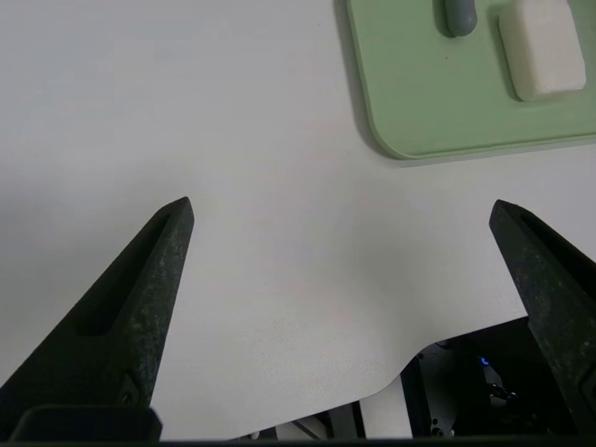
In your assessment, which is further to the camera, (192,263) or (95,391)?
(192,263)

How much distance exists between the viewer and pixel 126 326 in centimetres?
8.1

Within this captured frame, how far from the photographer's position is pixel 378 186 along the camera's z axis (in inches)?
12.11

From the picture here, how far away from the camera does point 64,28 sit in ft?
0.873

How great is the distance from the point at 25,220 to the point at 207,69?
15.2 centimetres

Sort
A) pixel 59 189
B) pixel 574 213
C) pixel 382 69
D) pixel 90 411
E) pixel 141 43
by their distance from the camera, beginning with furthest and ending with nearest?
pixel 574 213 → pixel 382 69 → pixel 141 43 → pixel 59 189 → pixel 90 411

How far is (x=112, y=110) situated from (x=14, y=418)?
241 mm

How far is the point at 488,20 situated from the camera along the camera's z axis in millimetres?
350

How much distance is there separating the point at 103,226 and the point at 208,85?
0.391 ft

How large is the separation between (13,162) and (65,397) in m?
0.236

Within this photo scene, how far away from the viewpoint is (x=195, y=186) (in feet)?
0.900

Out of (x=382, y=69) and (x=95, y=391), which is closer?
(x=95, y=391)

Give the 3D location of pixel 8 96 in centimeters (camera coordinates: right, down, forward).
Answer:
(-18.0, -7.9, 25.4)

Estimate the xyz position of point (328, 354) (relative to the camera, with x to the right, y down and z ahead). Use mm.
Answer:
(22, 93, 283)

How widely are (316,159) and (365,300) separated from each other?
0.110 meters

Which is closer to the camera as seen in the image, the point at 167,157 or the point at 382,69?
the point at 167,157

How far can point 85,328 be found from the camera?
0.082 m

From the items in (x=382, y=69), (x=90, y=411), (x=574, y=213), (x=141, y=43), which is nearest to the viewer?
(x=90, y=411)

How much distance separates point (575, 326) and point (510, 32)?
13.22 inches

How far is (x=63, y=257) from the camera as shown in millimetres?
250

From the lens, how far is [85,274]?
0.252 metres

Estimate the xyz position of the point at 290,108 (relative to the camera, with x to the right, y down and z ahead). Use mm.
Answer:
(-5, -85, 298)

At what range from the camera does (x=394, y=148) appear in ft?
1.020
